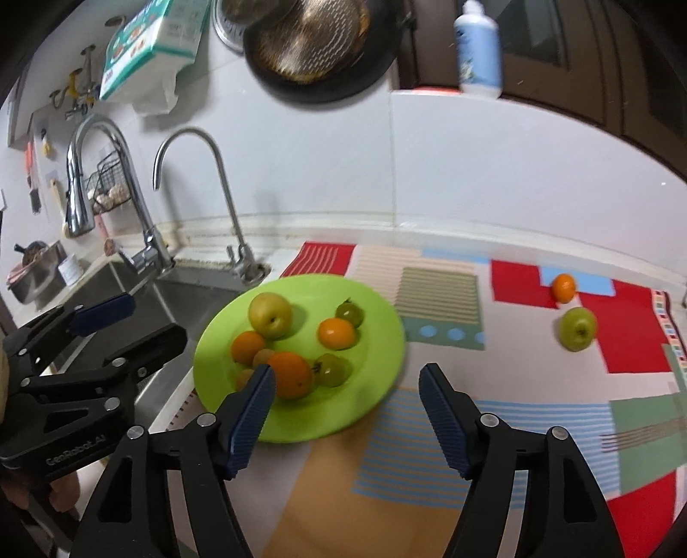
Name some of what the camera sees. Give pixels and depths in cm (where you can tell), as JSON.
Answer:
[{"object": "lime-green plate", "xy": [378, 343], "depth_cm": 25.2}, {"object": "patterned mat", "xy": [472, 386], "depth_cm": 21.5}, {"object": "green apple", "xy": [577, 328]}]

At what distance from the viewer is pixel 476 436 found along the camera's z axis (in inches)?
2.66

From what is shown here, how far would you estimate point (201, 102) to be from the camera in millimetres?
329

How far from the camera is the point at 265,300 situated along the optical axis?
26.3cm

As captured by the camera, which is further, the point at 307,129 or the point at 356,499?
the point at 307,129

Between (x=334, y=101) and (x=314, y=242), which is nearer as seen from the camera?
(x=334, y=101)

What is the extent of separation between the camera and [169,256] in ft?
1.634

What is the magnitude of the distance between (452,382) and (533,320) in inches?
5.79

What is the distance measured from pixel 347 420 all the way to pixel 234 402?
12.5 centimetres

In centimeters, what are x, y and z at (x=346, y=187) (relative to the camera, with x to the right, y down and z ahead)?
(-0.1, -16.3, 37.9)

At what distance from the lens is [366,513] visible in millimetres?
140

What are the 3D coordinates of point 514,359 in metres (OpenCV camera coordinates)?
(0.173, 0.066, 0.230)

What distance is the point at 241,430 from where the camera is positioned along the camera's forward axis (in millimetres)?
73

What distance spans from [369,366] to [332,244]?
24.0 centimetres

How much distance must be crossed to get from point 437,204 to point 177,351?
0.361 metres

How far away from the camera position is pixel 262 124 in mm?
341

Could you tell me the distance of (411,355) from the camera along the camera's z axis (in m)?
0.253

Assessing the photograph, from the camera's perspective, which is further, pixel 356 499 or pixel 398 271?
pixel 398 271
